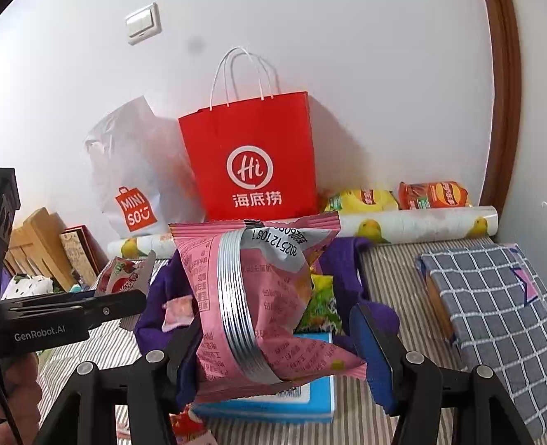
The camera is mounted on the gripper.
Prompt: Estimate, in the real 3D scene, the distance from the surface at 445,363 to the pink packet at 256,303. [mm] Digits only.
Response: 300

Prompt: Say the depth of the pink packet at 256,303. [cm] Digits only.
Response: 8.4

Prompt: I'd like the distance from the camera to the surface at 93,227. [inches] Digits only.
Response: 28.8

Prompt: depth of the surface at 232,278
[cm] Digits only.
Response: 8.7

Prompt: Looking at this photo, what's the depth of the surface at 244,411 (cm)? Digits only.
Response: 19.8

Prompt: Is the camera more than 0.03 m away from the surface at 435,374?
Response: yes

